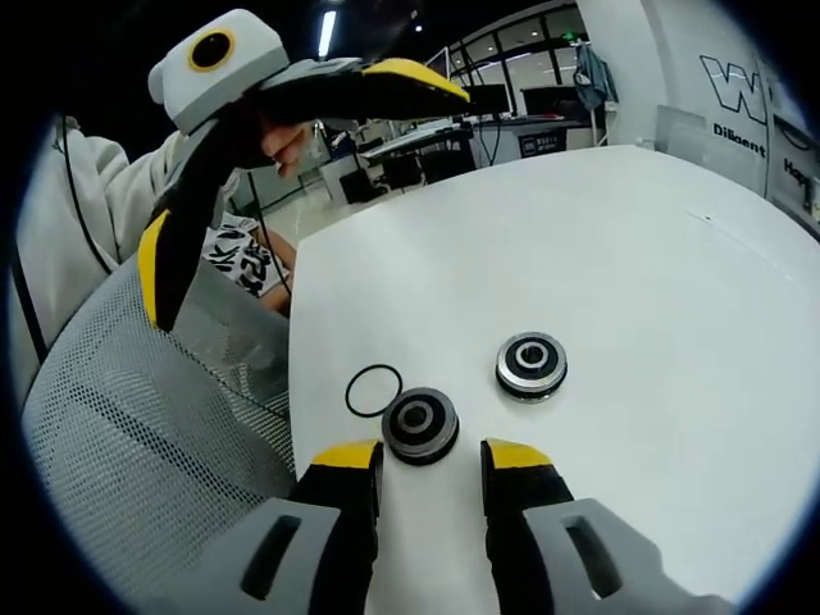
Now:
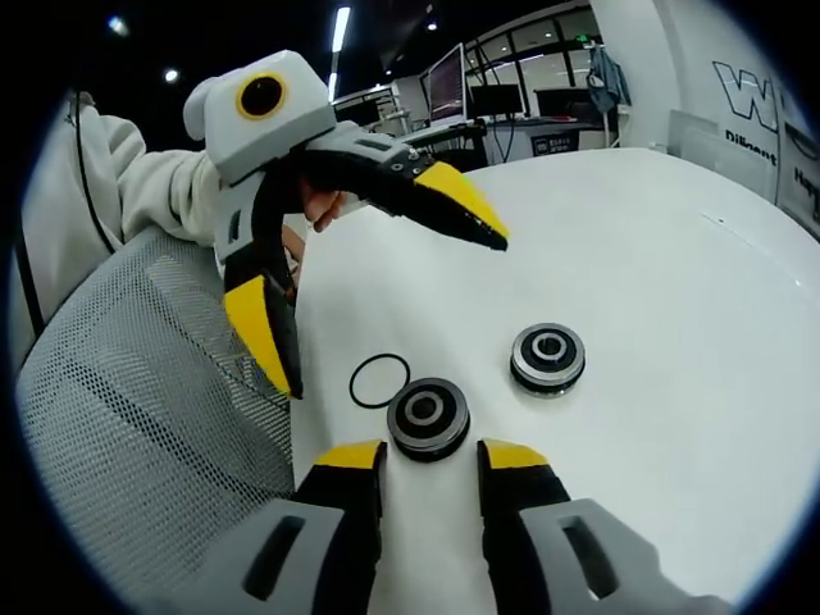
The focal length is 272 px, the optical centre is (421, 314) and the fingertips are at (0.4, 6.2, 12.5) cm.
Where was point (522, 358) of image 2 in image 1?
[506, 366]
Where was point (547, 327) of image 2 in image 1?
[530, 336]
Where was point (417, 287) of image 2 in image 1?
[405, 296]
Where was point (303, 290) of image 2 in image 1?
[296, 300]
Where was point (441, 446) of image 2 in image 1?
[433, 451]
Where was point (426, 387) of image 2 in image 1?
[417, 397]
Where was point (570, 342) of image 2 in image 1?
[552, 350]
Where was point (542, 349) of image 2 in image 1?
[525, 357]
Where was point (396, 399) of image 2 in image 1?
[390, 407]
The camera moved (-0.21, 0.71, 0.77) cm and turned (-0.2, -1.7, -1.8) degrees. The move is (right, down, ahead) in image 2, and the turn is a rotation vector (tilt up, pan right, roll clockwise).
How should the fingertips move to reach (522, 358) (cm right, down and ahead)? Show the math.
Same point in image 1: (506, 366)
Lens distortion: too large to triangulate
Depth by eye ≈ 13.7 cm
Right of the camera ≈ 5.3 cm
Down from the camera ≈ 2.3 cm
Offset = (right, down, depth) − fingertips = (5.3, 2.3, 13.7) − (0.4, 6.2, 12.5) = (4.9, -3.9, 1.2) cm
Would the fingertips close on that exact spot? no
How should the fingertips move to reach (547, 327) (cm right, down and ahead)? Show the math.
Same point in image 1: (530, 336)
Lens distortion: too large to triangulate
Depth by eye ≈ 14.6 cm
Right of the camera ≈ 7.3 cm
Down from the camera ≈ 0.7 cm
Offset = (right, down, depth) − fingertips = (7.3, 0.7, 14.6) − (0.4, 6.2, 12.5) = (6.9, -5.5, 2.1) cm
Would the fingertips close on that exact spot? no
